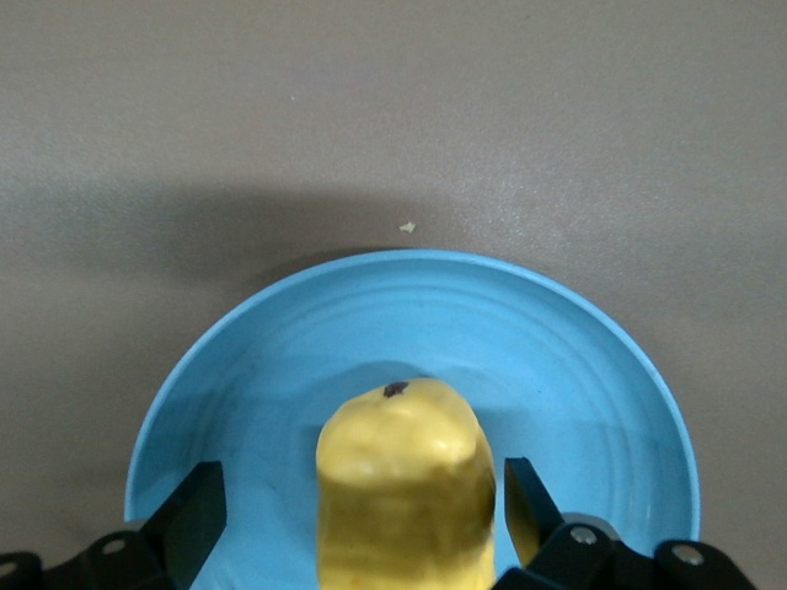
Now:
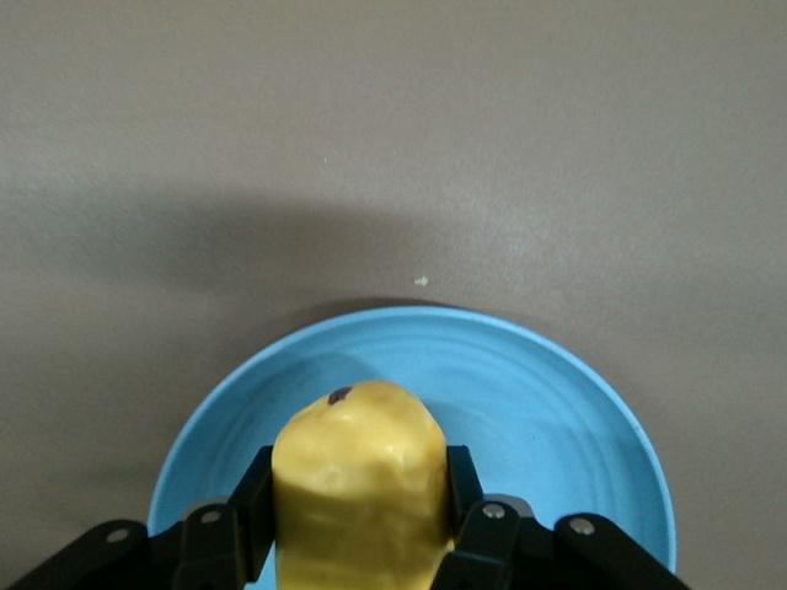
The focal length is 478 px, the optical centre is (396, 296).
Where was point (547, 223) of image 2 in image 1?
[543, 154]
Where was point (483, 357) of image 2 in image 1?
[480, 305]
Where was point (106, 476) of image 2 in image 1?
[82, 459]
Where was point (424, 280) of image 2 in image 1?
[411, 226]
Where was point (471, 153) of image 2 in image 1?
[454, 80]
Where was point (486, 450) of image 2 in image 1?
[488, 409]
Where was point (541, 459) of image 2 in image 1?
[549, 414]
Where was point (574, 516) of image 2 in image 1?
on the gripper
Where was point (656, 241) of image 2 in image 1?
[664, 168]
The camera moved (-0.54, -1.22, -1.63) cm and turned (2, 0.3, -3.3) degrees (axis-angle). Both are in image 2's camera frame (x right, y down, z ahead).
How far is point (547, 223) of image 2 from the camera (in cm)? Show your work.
Match in image 1: (543, 154)
Lens distortion: small
Without the rotation = (543, 154) rotated by (-2, -0.3, 3.3) degrees = (546, 181)
Disparity in y = 181 - 223 = -42 px
Pixels from centre = 181 - 296 = -115 px
Depth = (focal length * move down - pixels from centre * move ahead) / disparity = (478 * (-1.22) - (-115) * (-1.63)) / (-42) = (-583.16 - 187.45) / (-42) = -770.61 / (-42) = 18.3 cm
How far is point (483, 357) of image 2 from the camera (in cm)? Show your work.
Match in image 1: (480, 305)
Lens distortion: small
Without the rotation = (480, 305) rotated by (-2, -0.3, 3.3) degrees = (476, 326)
Disparity in y = 326 - 357 = -31 px
Pixels from centre = 326 - 296 = 30 px
Depth = (focal length * move down - pixels from centre * move ahead) / disparity = (478 * (-1.22) - 30 * (-1.63)) / (-31) = (-583.16 - (-48.9)) / (-31) = -534.26 / (-31) = 17.2 cm
